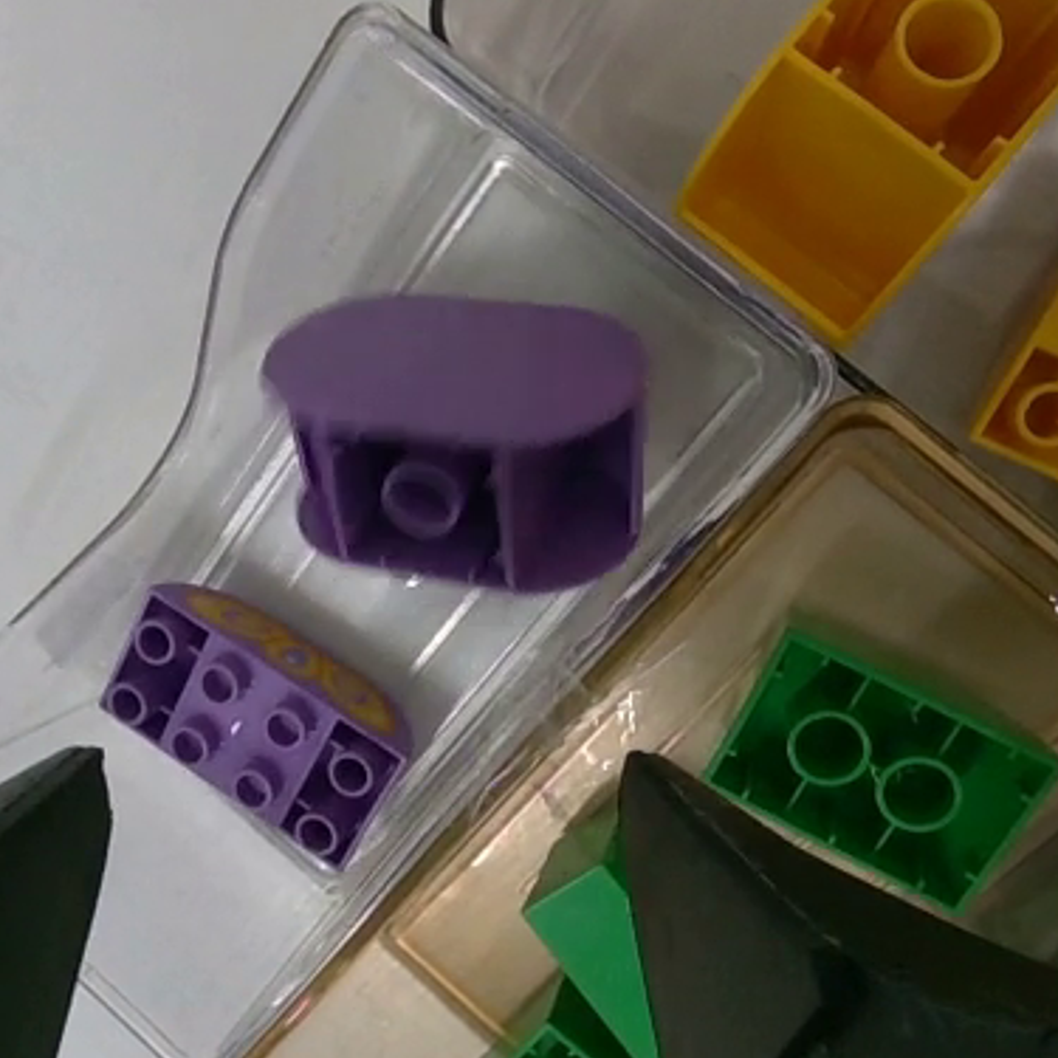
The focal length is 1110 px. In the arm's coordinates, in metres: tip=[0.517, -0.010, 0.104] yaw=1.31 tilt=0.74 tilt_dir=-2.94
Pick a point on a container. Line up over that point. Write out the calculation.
Container: at (399, 179)
Where the gripper would land: (530, 649)
Offset right in the picture: about -0.027 m
Offset up in the picture: about 0.090 m
Picture right, in the arm's axes = (cos(yaw), sin(yaw)) = (cos(1.31), sin(1.31)) = (0.258, 0.966)
Picture up, in the arm's axes = (-sin(yaw), cos(yaw)) = (-0.966, 0.258)
Move = offset right * picture right + offset up * picture up = -0.027 * (0.258, 0.966) + 0.090 * (-0.966, 0.258) = (-0.094, -0.003) m
Goal = tip + move = (0.517, -0.010) + (-0.094, -0.003) = (0.423, -0.013) m
Length of the move = sqrt((-0.094)^2 + (-0.003)^2) = 0.094 m
Lined up already (within 0.02 m)? 0.094 >= 0.02, so no
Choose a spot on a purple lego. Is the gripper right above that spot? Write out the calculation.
Purple lego: at (255, 709)
Where the gripper would land: (530, 649)
Offset right in the picture: about -0.050 m
Offset up in the picture: about -0.012 m
Picture right, in the arm's axes = (cos(yaw), sin(yaw)) = (cos(1.31), sin(1.31)) = (0.258, 0.966)
Picture up, in the arm's axes = (-sin(yaw), cos(yaw)) = (-0.966, 0.258)
Move = offset right * picture right + offset up * picture up = -0.050 * (0.258, 0.966) + (-0.012) * (-0.966, 0.258) = (-0.001, -0.051) m
Goal = tip + move = (0.517, -0.010) + (-0.001, -0.051) = (0.516, -0.061) m
Length of the move = sqrt((-0.001)^2 + (-0.051)^2) = 0.051 m
Lined up (within 0.02 m)? 0.051 >= 0.02, so no
